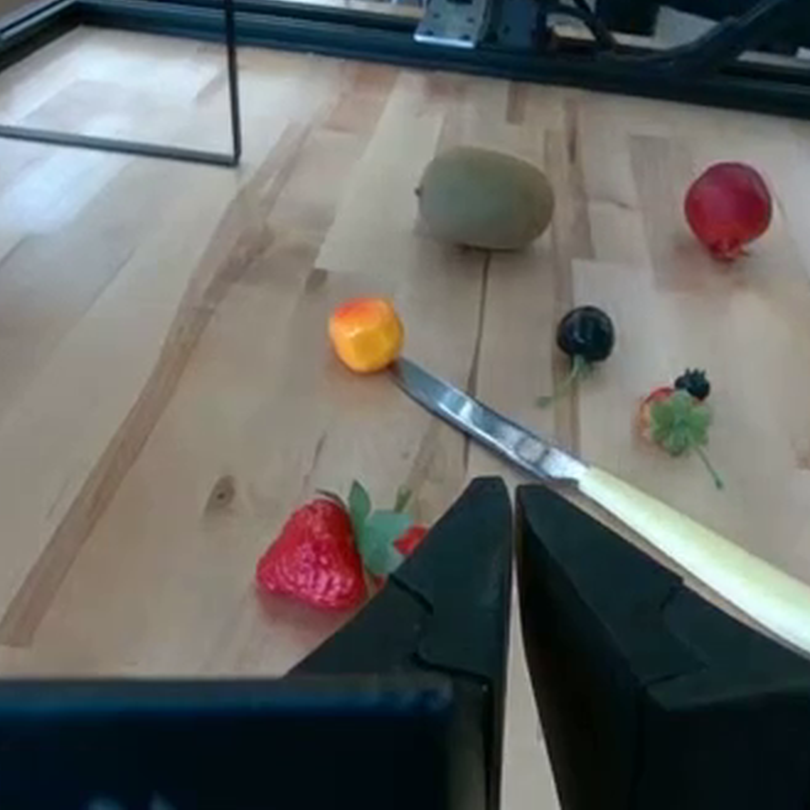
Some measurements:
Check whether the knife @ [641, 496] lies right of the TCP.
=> Yes
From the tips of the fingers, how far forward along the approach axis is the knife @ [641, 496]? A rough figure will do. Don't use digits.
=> Sixteen centimetres
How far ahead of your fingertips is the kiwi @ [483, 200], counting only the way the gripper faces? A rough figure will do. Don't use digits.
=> Thirty-one centimetres
